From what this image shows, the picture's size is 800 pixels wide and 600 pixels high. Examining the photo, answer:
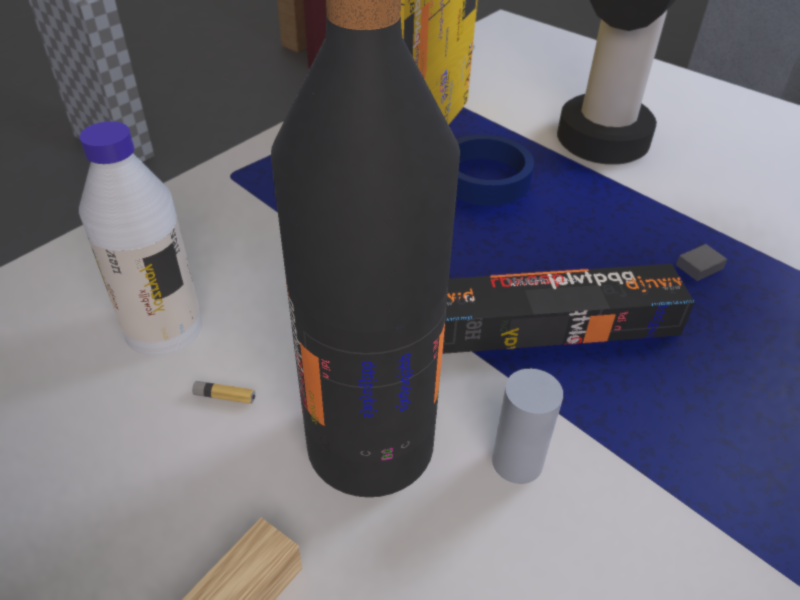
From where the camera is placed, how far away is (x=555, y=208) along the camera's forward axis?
69.1cm

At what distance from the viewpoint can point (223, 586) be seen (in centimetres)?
38.6

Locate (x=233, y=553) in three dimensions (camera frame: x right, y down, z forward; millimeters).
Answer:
(-94, 143, 399)

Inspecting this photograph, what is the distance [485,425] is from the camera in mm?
502

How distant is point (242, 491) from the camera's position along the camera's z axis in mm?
460

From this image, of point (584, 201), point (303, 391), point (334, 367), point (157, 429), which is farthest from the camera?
point (584, 201)

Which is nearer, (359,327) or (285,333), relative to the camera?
(359,327)

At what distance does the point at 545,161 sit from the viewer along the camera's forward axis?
0.752 meters

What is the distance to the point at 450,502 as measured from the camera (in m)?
0.457

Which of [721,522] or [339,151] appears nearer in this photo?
[339,151]

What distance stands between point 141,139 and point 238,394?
5.855ft

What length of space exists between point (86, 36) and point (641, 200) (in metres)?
1.640

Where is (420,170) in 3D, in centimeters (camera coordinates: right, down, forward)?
(0.9, -5.5, 30.2)

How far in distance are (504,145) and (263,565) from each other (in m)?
0.495

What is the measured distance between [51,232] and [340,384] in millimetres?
1751

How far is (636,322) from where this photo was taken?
551 mm

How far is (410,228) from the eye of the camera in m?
0.314

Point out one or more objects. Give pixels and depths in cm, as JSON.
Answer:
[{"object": "bottle", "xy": [137, 244], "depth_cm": 47.1}, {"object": "box", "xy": [564, 308], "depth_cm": 53.5}]
